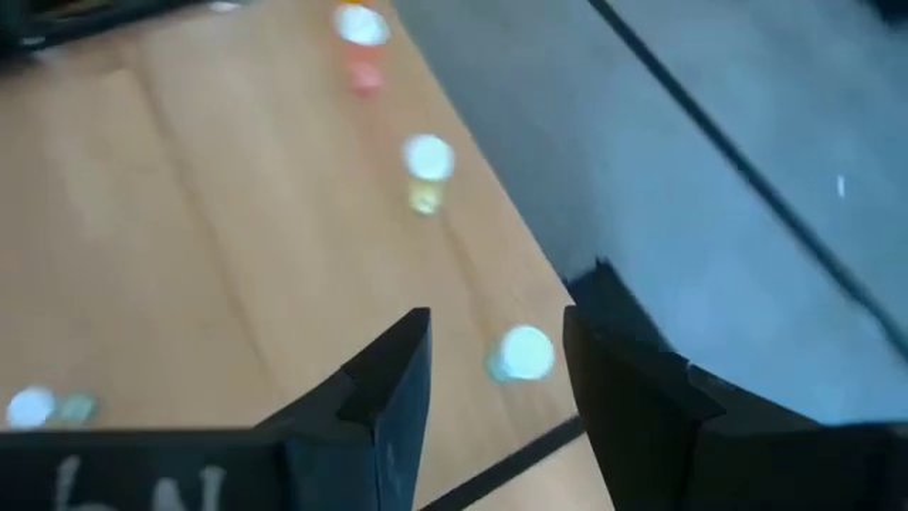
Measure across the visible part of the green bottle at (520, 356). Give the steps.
Actual span ≈ 2.8 cm
Opposite edges: (518, 325), (522, 379)
Apparent span = sqrt((522 - 518)^2 + (379 - 325)^2) = 54 px
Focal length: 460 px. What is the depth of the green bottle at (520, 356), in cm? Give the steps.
Depth = focal length * actual span / apparent span = 460 * 2.8 / 54 = 23.9 cm
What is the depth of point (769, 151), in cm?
157.2
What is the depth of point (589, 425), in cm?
9.0
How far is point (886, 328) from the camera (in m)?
1.366
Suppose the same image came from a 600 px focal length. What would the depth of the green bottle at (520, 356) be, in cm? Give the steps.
Depth = focal length * actual span / apparent span = 600 * 2.8 / 54 = 31.1 cm
